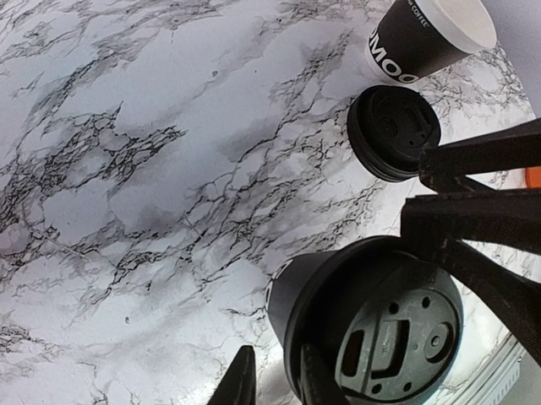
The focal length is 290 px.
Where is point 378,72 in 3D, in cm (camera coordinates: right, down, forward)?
(10.0, -13.1, 24.4)

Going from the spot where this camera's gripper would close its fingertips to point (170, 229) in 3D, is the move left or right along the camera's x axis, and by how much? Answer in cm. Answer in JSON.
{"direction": "left", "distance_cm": 7.5}

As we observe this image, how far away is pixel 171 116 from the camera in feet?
0.648

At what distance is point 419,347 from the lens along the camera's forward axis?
0.096 metres

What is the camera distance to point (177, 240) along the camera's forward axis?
19.2 cm

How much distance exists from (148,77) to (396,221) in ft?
0.797

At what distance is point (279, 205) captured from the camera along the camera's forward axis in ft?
0.698

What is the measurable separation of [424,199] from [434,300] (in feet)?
0.163

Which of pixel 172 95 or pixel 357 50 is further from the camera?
pixel 357 50

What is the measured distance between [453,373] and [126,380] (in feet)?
1.097

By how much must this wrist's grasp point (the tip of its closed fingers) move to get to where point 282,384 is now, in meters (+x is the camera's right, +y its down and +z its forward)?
(0.005, 0.089, 0.107)

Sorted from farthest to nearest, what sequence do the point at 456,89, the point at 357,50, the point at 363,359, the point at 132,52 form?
1. the point at 456,89
2. the point at 357,50
3. the point at 132,52
4. the point at 363,359

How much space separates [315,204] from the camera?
0.722ft

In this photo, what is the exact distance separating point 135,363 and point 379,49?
33.2 cm

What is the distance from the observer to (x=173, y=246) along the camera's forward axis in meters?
0.190

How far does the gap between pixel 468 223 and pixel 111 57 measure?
25.9 cm

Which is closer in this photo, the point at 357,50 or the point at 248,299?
the point at 248,299

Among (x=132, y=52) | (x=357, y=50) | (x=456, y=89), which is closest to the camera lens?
(x=132, y=52)

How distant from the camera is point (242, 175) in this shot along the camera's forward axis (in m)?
0.207

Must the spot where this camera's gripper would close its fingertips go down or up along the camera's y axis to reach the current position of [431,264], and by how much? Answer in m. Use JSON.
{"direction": "up", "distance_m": 0.031}

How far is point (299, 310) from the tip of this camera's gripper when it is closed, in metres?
0.019

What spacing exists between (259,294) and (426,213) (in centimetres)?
15.3

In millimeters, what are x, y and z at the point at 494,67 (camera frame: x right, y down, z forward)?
(347, -223, 324)

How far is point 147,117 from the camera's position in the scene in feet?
0.632

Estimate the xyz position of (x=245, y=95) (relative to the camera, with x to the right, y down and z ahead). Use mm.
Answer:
(-24, -89, 213)

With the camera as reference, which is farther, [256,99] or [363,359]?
[256,99]

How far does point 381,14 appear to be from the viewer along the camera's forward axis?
0.869ft
